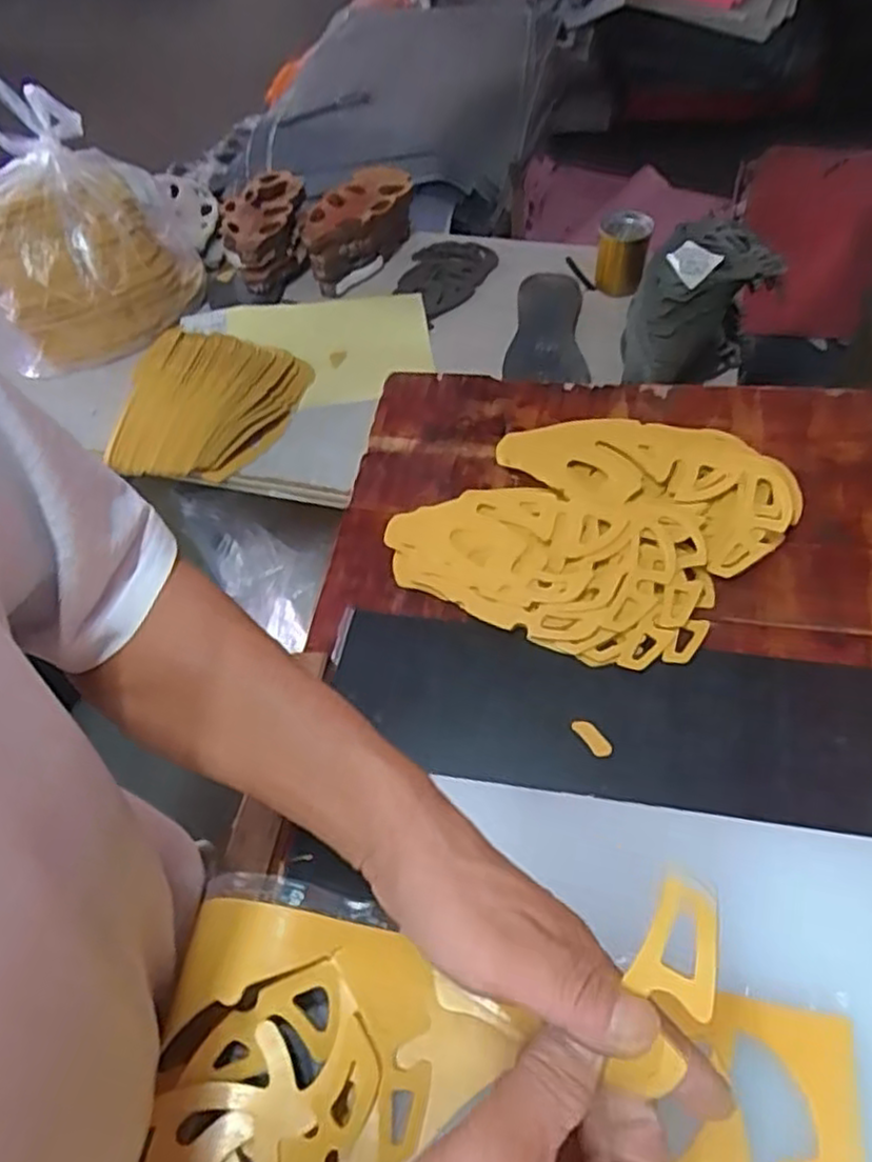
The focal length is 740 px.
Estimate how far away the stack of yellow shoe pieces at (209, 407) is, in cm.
97.1
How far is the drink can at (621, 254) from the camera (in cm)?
106.3
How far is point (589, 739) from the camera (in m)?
0.552
